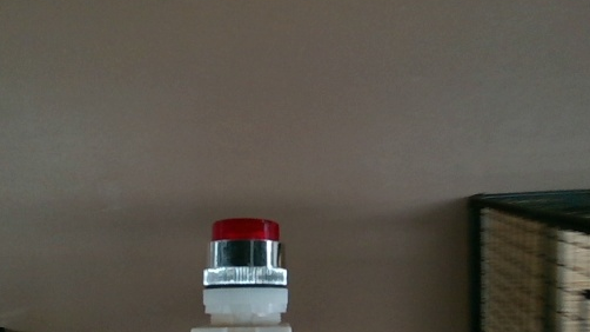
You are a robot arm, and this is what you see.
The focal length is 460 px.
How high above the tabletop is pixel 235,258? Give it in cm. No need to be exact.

28

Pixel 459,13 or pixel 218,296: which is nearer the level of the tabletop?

pixel 459,13

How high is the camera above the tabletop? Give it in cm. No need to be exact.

42

